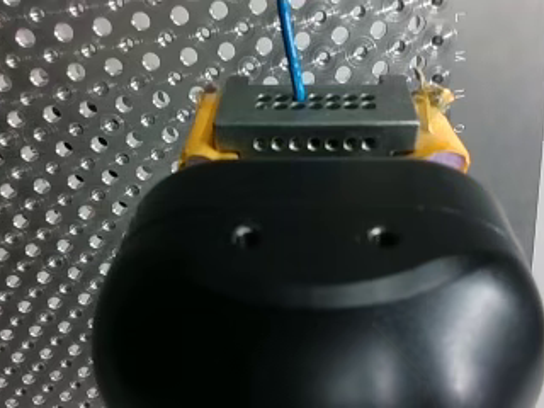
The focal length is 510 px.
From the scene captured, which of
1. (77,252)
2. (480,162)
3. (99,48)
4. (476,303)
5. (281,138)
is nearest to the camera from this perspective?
(476,303)

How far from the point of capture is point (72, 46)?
27.2 cm

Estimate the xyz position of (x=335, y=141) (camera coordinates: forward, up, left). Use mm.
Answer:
(130, 16, -16)

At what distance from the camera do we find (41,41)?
271 millimetres

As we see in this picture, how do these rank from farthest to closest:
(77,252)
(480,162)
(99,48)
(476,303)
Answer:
(77,252)
(480,162)
(99,48)
(476,303)

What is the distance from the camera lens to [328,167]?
0.088 meters

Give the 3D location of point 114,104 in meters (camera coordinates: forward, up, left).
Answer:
(0.285, 0.054, 0.086)

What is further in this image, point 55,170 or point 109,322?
point 55,170

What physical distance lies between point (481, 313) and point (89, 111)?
0.266 metres

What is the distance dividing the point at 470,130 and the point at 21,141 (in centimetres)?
25.5

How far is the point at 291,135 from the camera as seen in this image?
0.420ft

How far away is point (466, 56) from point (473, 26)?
0.052ft

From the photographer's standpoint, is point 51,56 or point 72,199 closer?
point 51,56

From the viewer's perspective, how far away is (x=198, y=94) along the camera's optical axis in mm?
283

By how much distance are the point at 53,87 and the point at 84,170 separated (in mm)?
49

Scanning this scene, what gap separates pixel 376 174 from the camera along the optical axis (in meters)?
0.086

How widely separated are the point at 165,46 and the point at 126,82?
0.096 feet

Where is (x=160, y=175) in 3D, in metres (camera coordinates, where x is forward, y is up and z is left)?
(0.304, 0.016, 0.065)

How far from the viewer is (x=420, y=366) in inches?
2.57

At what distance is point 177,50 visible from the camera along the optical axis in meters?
0.272

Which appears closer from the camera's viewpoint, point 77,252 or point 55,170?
point 55,170

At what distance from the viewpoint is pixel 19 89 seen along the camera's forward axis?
0.282 metres
